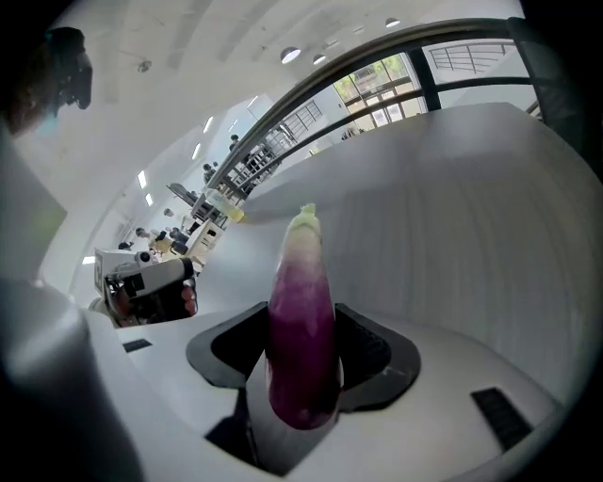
| distance camera to the spot at (x=341, y=131) | 17.9 ft |
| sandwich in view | no |
| eggplant visible | yes |
